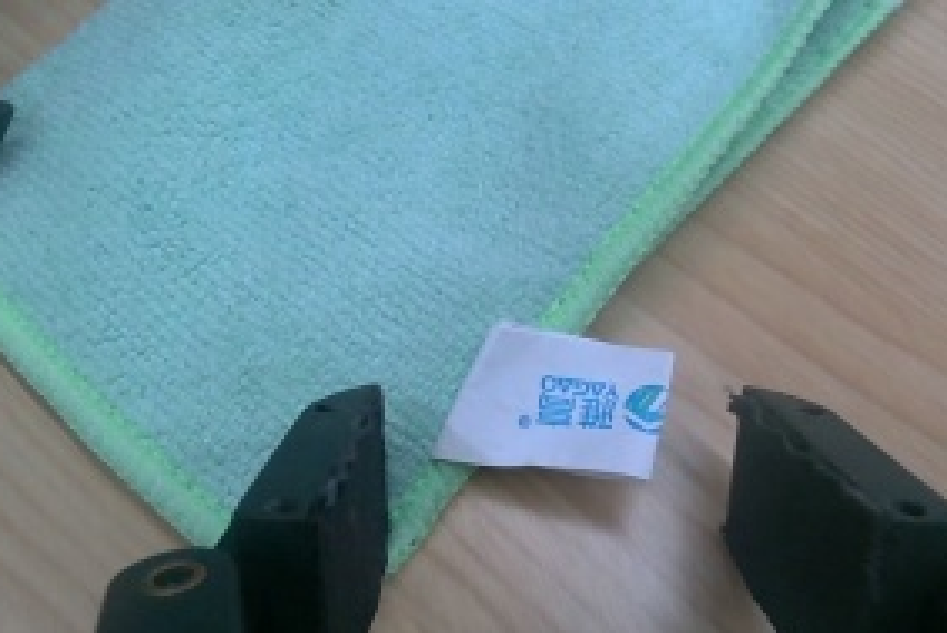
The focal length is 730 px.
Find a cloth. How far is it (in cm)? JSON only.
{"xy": [302, 185], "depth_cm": 13.3}
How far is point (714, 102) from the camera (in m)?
0.138
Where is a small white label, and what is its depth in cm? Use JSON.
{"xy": [560, 406], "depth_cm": 10.1}
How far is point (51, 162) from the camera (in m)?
0.136
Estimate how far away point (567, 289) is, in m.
0.124
